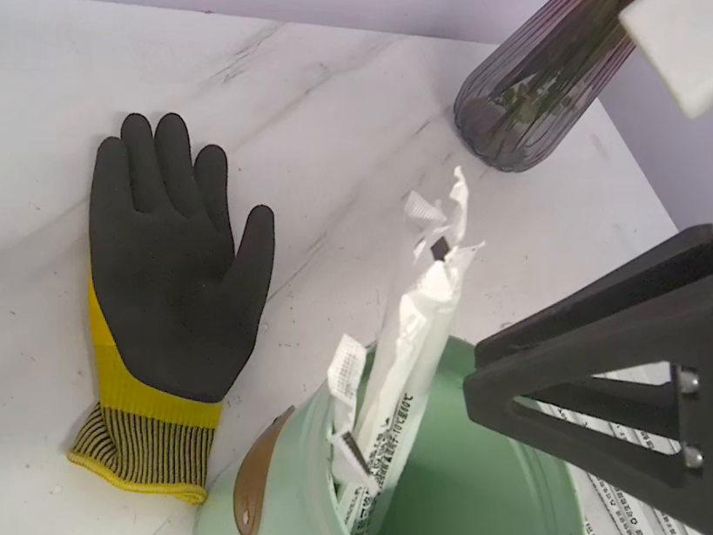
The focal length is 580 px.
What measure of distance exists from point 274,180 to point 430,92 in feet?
0.757

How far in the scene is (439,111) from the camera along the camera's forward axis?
0.602 meters

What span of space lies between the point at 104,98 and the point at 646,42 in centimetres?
35.8

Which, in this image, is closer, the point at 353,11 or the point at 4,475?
the point at 4,475

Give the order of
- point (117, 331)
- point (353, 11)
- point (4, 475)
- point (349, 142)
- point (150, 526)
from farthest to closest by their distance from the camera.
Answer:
1. point (353, 11)
2. point (349, 142)
3. point (117, 331)
4. point (150, 526)
5. point (4, 475)

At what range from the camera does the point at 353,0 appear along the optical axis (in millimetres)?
602

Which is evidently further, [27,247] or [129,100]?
[129,100]

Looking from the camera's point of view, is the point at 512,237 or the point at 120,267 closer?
the point at 120,267

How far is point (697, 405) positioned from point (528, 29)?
1.495 feet

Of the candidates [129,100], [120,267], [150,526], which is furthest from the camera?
[129,100]

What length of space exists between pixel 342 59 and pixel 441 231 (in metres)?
0.409

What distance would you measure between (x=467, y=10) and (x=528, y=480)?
0.558 metres

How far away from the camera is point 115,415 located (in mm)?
292

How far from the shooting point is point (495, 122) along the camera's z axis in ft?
1.897

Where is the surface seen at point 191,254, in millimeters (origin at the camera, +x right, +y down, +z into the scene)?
(-105, -7, 356)

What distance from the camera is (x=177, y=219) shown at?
1.179ft

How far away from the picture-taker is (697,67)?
0.152 meters

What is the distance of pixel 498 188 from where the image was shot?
59.0 centimetres

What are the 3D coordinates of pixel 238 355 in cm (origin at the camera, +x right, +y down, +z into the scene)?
(-7.2, 4.9, 33.7)

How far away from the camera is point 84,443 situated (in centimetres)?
27.5

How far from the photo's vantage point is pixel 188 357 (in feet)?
1.053

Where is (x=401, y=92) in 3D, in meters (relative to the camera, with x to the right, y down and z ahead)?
(0.036, -0.152, 0.589)
